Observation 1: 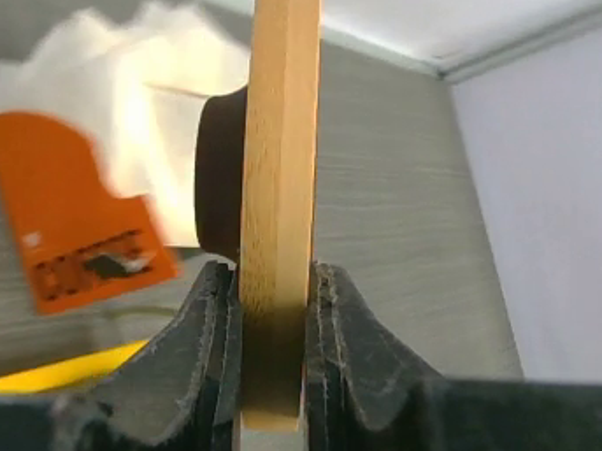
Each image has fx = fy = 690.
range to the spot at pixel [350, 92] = 0.811m
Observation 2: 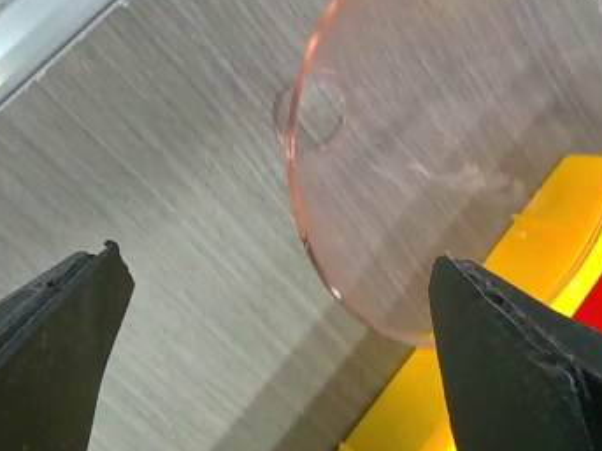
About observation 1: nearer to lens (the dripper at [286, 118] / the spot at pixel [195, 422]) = the spot at pixel [195, 422]
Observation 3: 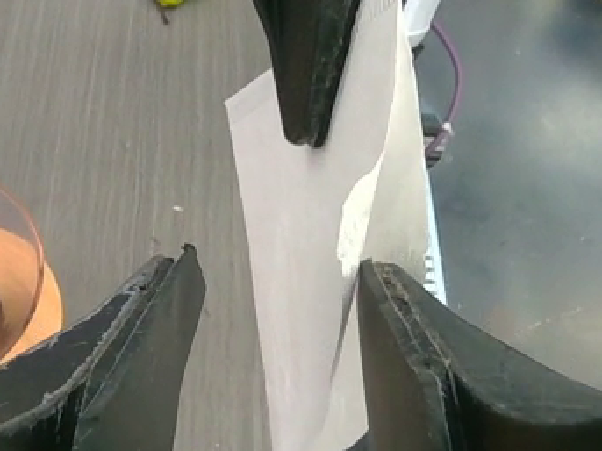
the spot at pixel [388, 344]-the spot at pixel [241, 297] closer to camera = the spot at pixel [388, 344]
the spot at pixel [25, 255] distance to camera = 0.391m
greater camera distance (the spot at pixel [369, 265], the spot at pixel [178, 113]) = the spot at pixel [178, 113]
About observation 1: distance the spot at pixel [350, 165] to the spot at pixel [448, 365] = 0.272m
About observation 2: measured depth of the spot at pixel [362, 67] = 0.273m
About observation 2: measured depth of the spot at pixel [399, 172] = 0.291m
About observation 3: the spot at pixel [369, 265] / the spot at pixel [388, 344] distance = 0.030m
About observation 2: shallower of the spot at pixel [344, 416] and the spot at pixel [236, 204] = the spot at pixel [236, 204]
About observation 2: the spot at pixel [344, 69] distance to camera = 0.270m
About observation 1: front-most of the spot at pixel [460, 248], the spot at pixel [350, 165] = the spot at pixel [350, 165]
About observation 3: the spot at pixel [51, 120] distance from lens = 0.594m
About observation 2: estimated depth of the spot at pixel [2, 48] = 0.219m
